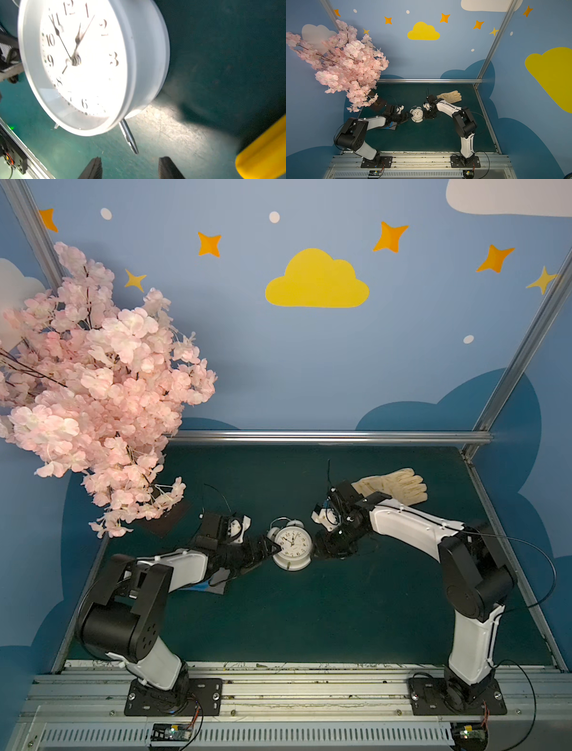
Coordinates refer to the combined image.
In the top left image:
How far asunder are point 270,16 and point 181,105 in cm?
7.3

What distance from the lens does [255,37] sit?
0.09m

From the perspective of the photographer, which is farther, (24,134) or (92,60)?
(24,134)

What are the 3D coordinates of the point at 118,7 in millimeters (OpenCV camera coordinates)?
(-13, -38, 65)

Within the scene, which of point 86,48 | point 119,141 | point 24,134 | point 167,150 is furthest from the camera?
point 24,134

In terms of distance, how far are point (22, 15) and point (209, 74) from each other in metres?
0.14

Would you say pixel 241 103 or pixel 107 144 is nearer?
pixel 241 103

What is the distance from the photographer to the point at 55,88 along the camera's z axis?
108mm

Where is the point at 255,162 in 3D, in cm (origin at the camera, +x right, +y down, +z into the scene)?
(7.4, 4.5, 9.7)

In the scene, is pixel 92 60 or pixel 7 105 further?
pixel 7 105

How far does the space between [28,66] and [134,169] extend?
0.490 feet

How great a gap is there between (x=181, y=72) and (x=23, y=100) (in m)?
0.28

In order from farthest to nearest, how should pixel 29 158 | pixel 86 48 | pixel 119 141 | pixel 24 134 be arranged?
pixel 29 158 → pixel 24 134 → pixel 119 141 → pixel 86 48

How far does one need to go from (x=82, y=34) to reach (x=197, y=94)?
9.4 centimetres

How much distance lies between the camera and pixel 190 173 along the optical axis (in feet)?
0.43

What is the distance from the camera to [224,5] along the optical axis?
0.302 ft

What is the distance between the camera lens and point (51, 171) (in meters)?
0.25

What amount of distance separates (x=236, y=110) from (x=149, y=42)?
0.08 m

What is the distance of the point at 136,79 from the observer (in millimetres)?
78

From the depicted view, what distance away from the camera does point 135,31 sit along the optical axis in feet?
0.24

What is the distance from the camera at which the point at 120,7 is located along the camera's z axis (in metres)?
0.07

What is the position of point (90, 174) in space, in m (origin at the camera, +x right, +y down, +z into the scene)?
(-0.032, 0.049, 0.077)

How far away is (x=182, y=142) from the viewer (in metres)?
0.13
